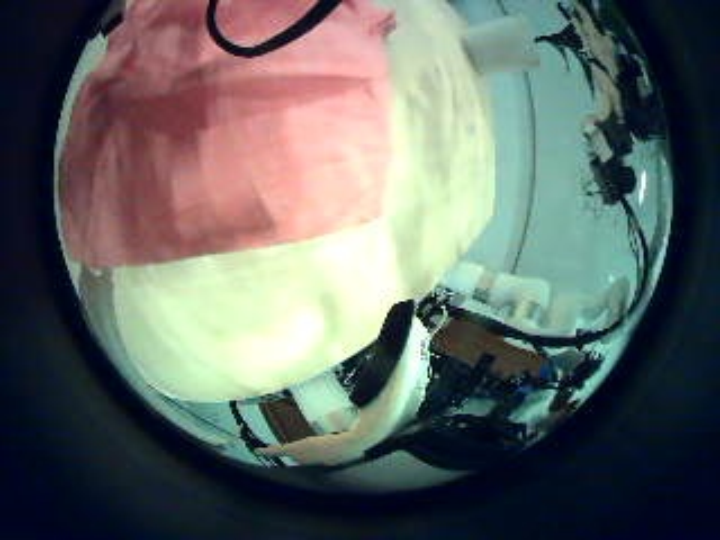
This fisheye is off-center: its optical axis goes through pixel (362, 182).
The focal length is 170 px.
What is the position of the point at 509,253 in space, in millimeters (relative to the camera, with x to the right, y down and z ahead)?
(1075, 518, 932)

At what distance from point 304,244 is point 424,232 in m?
0.205

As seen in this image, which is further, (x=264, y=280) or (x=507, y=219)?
(x=507, y=219)

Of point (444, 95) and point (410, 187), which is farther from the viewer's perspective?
point (444, 95)

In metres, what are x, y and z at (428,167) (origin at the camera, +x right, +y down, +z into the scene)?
(0.108, -0.024, 0.267)

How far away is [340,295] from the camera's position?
0.187 m

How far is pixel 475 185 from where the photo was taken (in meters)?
0.421

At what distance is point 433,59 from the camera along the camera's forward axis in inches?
10.35

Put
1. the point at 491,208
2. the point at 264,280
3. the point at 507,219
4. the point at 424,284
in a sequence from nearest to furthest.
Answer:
1. the point at 264,280
2. the point at 424,284
3. the point at 491,208
4. the point at 507,219

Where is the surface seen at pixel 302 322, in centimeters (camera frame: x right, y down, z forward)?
(-7.1, 16.6, 15.7)

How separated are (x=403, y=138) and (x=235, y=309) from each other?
0.924 ft

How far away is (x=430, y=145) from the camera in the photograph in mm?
267

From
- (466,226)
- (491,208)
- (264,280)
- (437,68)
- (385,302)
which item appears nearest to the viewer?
(264,280)

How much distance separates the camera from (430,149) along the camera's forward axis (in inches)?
10.52

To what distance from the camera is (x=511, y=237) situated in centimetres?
90.6

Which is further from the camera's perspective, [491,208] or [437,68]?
[491,208]

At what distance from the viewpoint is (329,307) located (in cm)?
17.8

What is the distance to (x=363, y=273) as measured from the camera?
205 millimetres

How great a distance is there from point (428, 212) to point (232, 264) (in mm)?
280

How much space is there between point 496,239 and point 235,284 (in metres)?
1.448

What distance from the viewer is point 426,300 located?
0.420m

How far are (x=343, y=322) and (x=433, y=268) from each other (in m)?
0.218

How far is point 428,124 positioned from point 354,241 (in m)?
0.212
